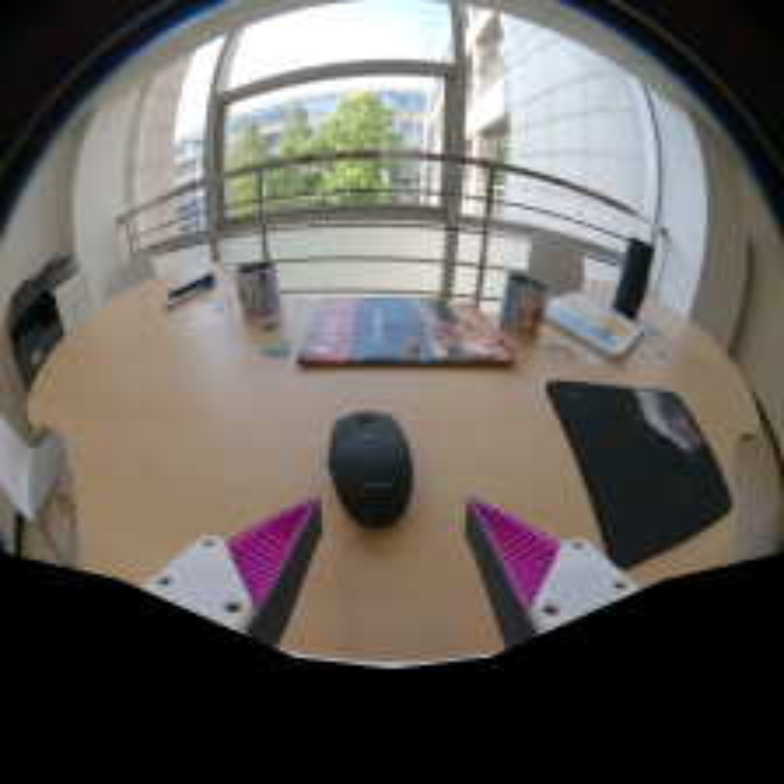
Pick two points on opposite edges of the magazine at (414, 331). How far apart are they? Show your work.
True span ≈ 27.4 cm
Edges: (310, 329), (495, 333)
Apparent span = √((495 − 310)² + (333 − 329)²) = 185 px
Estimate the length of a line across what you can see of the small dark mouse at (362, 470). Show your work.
True span ≈ 5.9 cm
Edges: (330, 470), (411, 470)
Apparent span = 411 − 330 = 81 px
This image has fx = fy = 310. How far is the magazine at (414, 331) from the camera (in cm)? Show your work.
Depth = focal length × true span ÷ apparent span = 310 × 27.4 ÷ 185 = 45.9 cm
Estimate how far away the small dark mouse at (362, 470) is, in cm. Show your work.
Depth = focal length × true span ÷ apparent span = 310 × 5.9 ÷ 81 = 22.6 cm
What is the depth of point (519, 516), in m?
0.21
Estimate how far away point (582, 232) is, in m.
1.44
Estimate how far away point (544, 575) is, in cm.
8.0
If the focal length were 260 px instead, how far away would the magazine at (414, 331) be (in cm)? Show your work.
Depth = focal length × true span ÷ apparent span = 260 × 27.4 ÷ 185 = 38.5 cm
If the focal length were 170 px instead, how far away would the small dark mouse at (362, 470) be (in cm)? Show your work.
Depth = focal length × true span ÷ apparent span = 170 × 5.9 ÷ 81 = 12.4 cm
